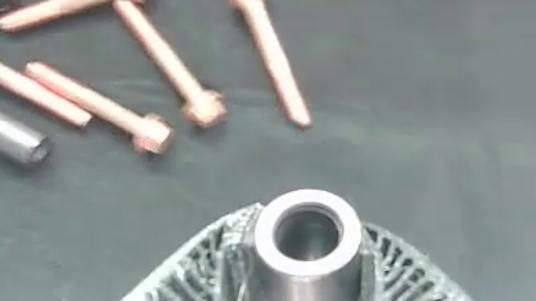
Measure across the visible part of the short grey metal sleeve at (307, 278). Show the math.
Physical size ≈ 1.9 cm
Opposite edges: (261, 278), (360, 278)
Size in pixels = 360 − 261 = 99 px
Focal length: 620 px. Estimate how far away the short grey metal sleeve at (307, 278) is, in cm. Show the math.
Distance from the camera = focal length × physical size / size in pixels = 620 × 1.9 / 99 = 11.9 cm
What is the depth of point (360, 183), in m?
0.32
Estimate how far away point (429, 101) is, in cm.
32.7
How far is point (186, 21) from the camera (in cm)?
32.8
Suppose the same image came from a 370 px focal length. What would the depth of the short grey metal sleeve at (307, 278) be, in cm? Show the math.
Distance from the camera = focal length × physical size / size in pixels = 370 × 1.9 / 99 = 7.1 cm
